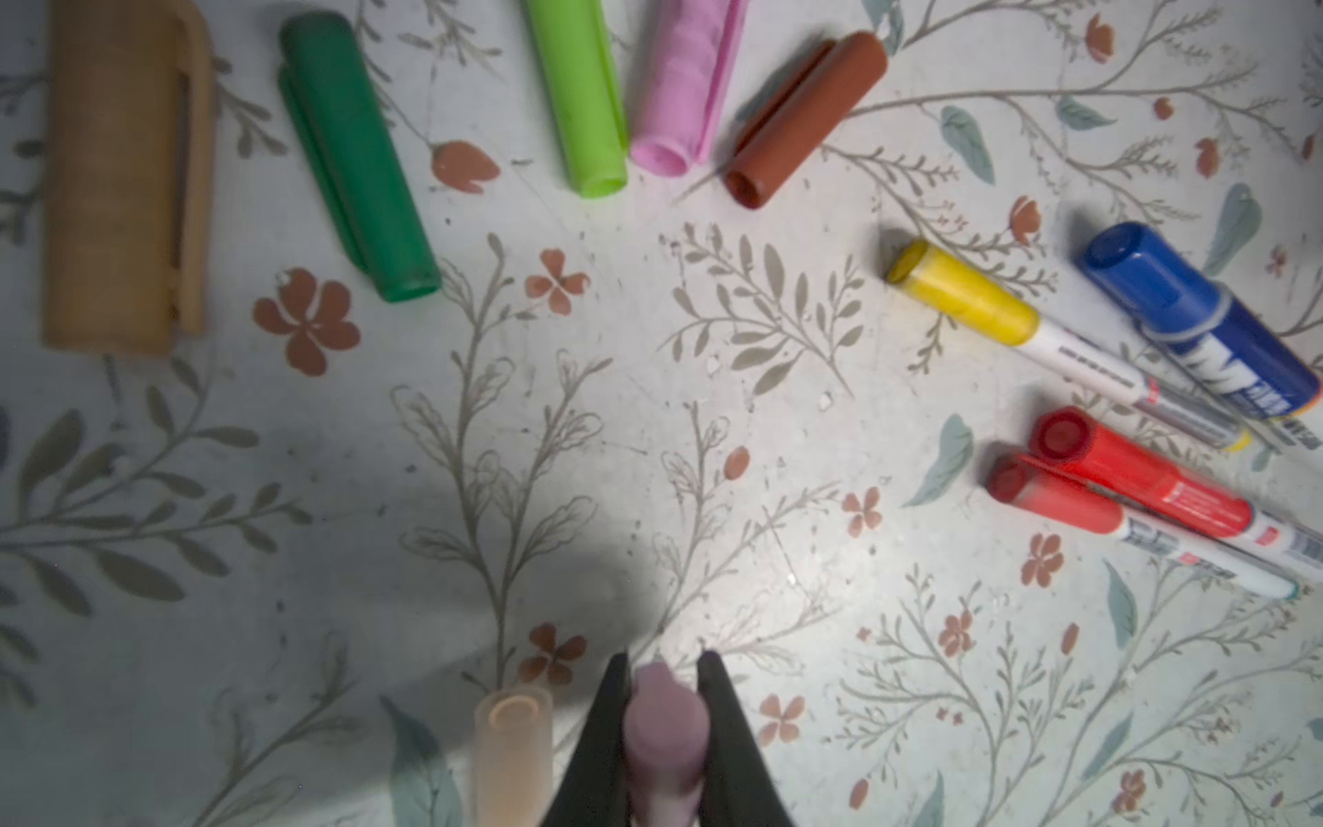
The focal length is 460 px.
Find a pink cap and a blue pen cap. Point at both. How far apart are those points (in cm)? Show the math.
Pink cap: pixel (686, 145), depth ≈ 9.1 cm
Blue pen cap: pixel (1132, 262), depth ≈ 12.3 cm
Difference across the image ≈ 12.1 cm
Depth difference = 12.3 − 9.1 = 3.2 cm
Total distance = √(difference across the image² + depth difference²) = √(12.1² + 3.2²) = 12.5 cm
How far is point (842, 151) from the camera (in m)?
0.112
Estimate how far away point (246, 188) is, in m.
0.081
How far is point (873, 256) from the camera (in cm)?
11.7
